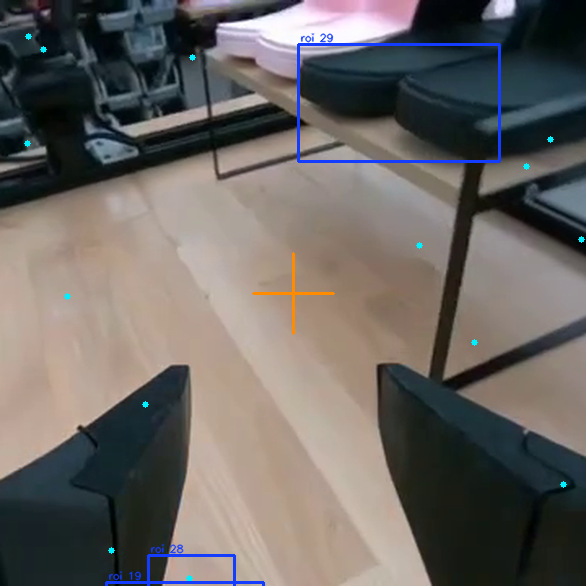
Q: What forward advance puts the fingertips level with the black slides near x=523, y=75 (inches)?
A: 8.8 in
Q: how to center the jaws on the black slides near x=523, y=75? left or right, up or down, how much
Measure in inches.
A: right: 6.0 in; up: 2.7 in
